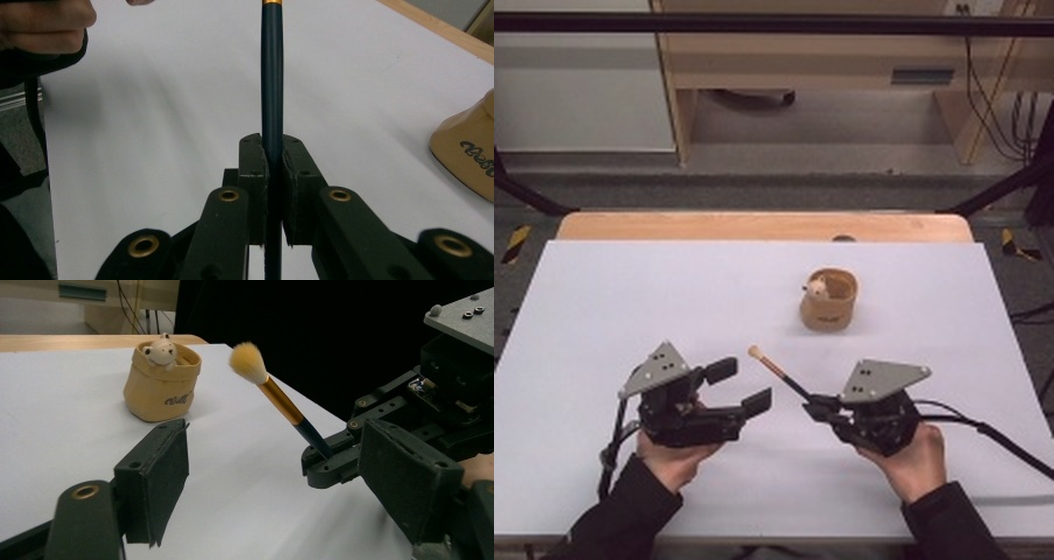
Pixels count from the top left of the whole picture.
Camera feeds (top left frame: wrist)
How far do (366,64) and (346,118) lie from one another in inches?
4.07

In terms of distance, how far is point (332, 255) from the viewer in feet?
0.208

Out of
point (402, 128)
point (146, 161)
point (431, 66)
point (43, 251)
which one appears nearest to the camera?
point (146, 161)

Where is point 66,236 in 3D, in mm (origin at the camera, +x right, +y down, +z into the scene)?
(-125, 67, 175)

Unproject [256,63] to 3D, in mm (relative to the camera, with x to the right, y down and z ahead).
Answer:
(12, -92, 305)

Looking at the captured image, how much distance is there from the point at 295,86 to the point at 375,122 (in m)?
0.092

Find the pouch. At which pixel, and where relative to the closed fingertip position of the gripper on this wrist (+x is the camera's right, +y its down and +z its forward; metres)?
(469, 151), offset (0.166, 0.003, 0.084)

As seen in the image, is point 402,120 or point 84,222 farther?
point 402,120

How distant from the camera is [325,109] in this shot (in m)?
0.262

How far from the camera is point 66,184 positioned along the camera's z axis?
0.198 meters

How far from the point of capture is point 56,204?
189mm

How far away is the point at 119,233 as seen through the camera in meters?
0.178

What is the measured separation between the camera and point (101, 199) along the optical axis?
192mm

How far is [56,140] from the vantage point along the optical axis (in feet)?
0.736

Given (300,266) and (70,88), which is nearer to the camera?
(300,266)

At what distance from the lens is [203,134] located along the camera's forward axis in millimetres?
235

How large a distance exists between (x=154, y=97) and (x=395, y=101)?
258 millimetres

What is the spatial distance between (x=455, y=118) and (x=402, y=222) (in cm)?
10.8

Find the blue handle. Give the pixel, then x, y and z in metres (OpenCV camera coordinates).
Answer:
(272, 88), at (0.008, -0.015, 0.075)
